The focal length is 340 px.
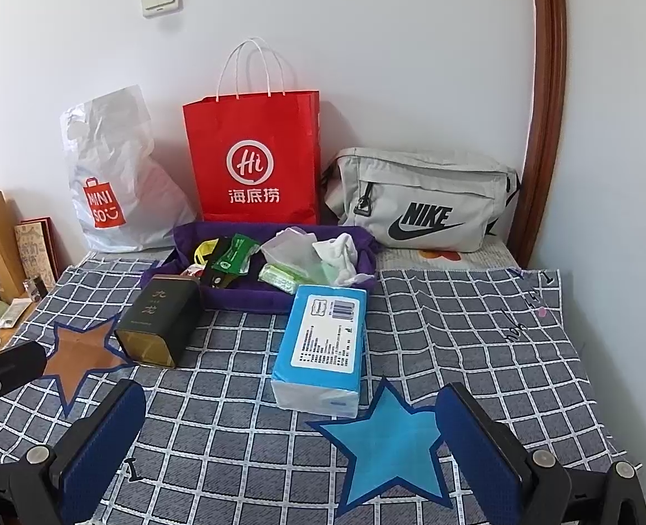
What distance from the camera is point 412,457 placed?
295 mm

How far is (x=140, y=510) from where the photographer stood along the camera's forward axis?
228 mm

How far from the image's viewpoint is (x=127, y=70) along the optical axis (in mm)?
572

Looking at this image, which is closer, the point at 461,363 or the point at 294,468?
the point at 294,468

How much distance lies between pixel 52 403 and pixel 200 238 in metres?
0.408

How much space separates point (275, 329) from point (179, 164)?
0.475 metres

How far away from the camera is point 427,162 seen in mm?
588

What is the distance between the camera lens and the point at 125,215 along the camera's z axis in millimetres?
546

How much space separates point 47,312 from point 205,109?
0.459 meters

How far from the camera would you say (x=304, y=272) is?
48.1cm

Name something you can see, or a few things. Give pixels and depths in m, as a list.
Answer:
- blue tissue pack (322,349): 0.354 m
- dark tea tin (160,321): 0.374 m
- checked cloth (451,329): 0.457 m
- white Miniso bag (118,180): 0.506 m
- white sock (343,252): 0.536 m
- red paper bag (254,160): 0.581 m

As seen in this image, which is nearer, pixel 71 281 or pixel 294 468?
pixel 294 468

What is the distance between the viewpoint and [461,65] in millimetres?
581

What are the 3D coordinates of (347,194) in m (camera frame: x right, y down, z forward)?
(0.046, -0.127, 0.628)

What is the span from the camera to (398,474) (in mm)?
281

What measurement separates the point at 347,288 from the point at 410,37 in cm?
51.9

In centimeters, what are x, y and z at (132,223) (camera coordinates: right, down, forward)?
(-35.0, -7.8, 56.1)

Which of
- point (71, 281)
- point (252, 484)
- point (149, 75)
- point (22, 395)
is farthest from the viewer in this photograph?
point (149, 75)
